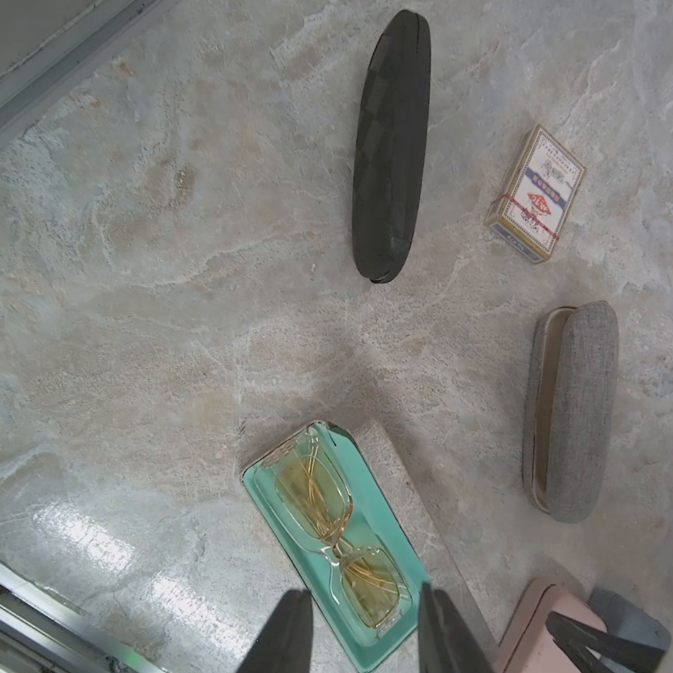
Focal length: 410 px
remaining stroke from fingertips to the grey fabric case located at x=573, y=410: 20 centimeters.
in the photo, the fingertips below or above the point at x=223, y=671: Above.
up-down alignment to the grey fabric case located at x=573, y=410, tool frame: Down 8 centimeters.
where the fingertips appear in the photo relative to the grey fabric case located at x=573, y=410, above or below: Below.
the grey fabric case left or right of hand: Right.
